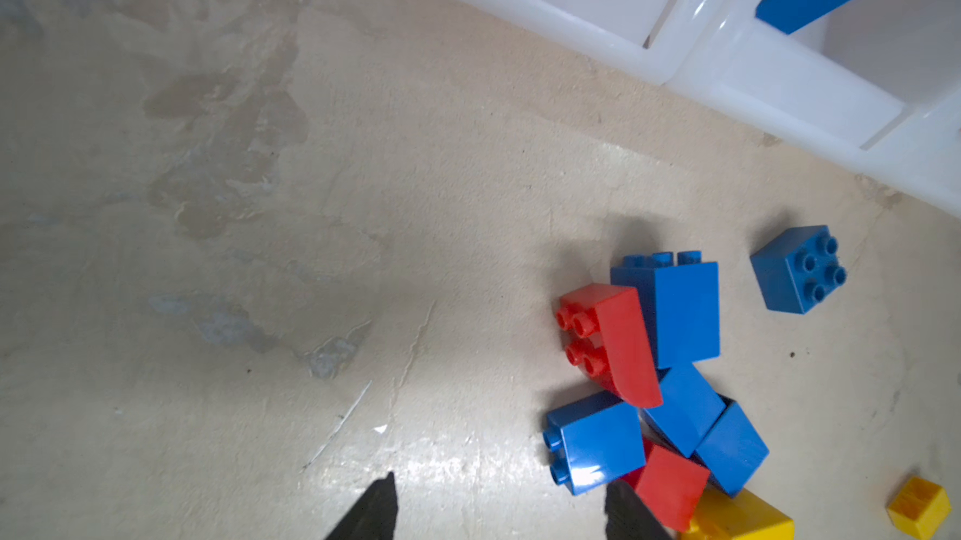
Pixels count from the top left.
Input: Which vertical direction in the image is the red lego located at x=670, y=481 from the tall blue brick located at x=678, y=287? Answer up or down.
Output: down
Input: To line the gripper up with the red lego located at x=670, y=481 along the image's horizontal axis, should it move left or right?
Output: right
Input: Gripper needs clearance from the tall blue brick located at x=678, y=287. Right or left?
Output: left
